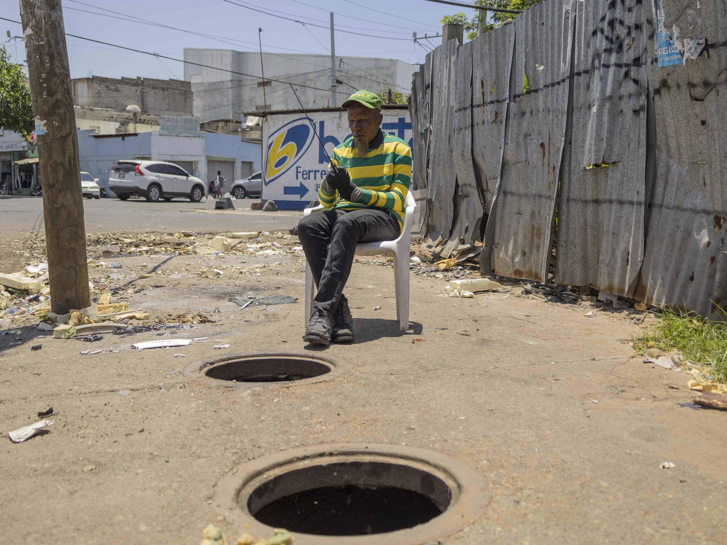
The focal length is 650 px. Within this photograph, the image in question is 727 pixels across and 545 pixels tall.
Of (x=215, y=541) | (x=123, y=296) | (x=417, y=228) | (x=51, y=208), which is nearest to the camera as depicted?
(x=215, y=541)

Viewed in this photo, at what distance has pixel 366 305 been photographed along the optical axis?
5309 millimetres

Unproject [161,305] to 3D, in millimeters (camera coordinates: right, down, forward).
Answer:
(-1607, 265, 5195)

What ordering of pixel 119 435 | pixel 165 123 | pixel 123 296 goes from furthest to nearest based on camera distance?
pixel 165 123, pixel 123 296, pixel 119 435

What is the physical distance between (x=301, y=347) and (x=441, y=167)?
487 cm

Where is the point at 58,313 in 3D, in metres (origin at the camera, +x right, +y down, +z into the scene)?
(-2.12, 0.29, 4.53)

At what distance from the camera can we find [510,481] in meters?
2.08

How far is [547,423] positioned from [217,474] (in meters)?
1.28

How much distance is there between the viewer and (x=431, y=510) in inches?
89.2

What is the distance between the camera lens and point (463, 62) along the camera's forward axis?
723 cm

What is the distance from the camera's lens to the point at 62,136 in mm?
4297

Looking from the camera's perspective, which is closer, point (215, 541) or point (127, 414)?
point (215, 541)

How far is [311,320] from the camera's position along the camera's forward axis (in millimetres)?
3808

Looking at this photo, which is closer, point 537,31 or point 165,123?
point 537,31

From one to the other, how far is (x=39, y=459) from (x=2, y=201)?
19805 mm

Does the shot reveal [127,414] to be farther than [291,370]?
No

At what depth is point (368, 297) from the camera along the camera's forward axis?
18.6 feet

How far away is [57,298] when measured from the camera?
451 cm

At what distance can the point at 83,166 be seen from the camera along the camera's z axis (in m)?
39.0

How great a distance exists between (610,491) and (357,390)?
1270 mm

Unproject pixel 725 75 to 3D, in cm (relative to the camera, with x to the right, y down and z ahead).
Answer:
(209, -114, 380)

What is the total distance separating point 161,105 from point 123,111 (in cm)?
651

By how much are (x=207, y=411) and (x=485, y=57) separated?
516 centimetres
